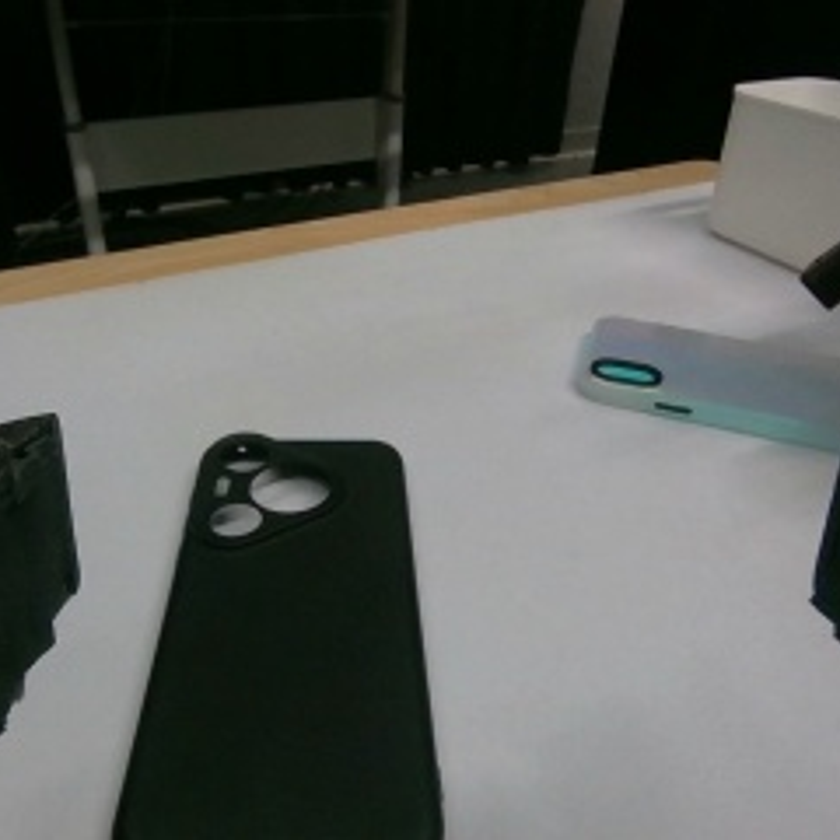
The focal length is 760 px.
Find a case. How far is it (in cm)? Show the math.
Pixel: (288, 645)
Endpoints: (159, 637), (421, 637)
Apparent size = 421 - 159 = 262 px
Physical size: about 7.6 cm
Depth = focal length * physical size / apparent size = 760 * 7.6 / 262 = 22.0 cm
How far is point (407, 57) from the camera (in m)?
2.367
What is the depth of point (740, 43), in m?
1.265
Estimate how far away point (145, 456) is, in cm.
30.3
